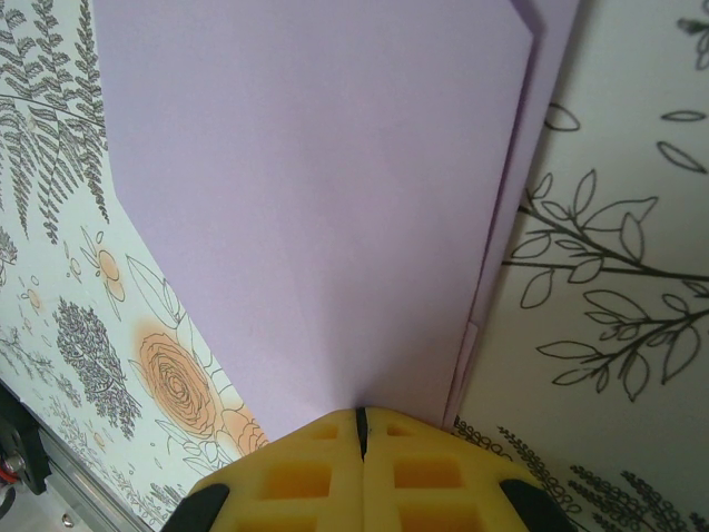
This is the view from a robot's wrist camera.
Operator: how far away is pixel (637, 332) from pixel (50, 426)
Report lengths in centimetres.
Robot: 29.7 cm.
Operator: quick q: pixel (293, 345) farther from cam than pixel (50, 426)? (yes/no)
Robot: No.
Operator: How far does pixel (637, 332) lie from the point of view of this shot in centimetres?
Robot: 5.7 cm.
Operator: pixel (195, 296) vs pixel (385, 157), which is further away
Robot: Pixel (195, 296).
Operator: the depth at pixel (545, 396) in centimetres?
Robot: 6.8 cm.
